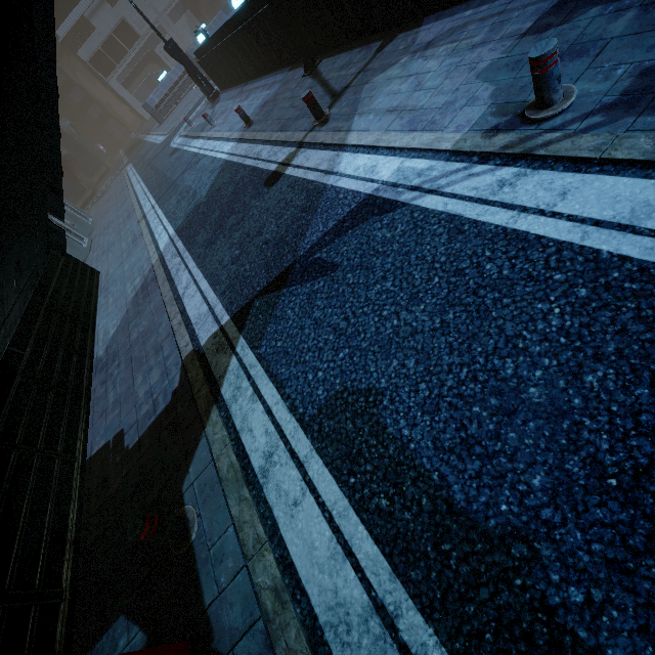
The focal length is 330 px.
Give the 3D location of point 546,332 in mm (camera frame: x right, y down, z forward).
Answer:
(1621, 34, 2430)

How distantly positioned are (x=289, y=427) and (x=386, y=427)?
3.73ft

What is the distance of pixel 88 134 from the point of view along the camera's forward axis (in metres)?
59.9

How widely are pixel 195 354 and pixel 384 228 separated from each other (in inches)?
141

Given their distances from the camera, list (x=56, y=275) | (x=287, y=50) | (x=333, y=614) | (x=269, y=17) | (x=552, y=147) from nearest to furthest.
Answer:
(x=333, y=614), (x=552, y=147), (x=56, y=275), (x=269, y=17), (x=287, y=50)

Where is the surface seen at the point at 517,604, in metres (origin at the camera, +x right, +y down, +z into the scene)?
(1.06, 1.55, 1.84)

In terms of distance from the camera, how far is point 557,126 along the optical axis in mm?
3291

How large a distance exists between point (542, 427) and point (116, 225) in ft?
67.1

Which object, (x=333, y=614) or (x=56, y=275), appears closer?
(x=333, y=614)

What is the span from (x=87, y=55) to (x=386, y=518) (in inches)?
2607

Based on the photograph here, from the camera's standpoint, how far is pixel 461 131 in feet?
13.6

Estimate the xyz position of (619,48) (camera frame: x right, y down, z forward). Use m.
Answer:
(2.94, -2.81, 3.30)

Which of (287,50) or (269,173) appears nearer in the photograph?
(269,173)

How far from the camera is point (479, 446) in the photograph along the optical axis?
232 centimetres

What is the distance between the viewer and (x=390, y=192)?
14.5 feet

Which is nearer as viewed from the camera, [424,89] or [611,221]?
[611,221]

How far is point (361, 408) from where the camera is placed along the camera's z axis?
9.99 feet

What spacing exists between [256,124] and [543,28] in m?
8.40

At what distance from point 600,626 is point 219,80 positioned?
74.5 ft

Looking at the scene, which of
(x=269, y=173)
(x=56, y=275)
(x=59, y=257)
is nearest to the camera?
(x=56, y=275)

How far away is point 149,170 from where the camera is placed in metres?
20.3

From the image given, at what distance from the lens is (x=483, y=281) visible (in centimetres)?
294

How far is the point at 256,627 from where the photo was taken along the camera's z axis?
2586 mm
